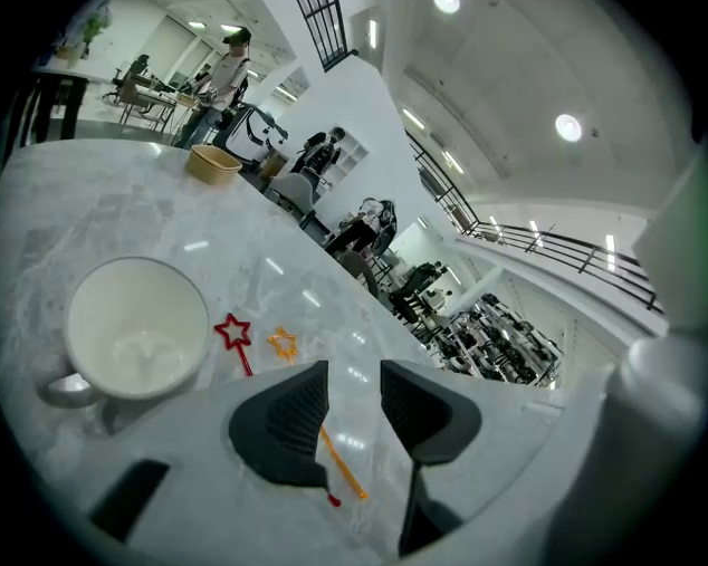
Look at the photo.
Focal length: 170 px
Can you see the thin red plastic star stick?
Yep.

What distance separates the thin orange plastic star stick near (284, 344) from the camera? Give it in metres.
0.22

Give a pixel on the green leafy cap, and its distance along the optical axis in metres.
Not in this picture.

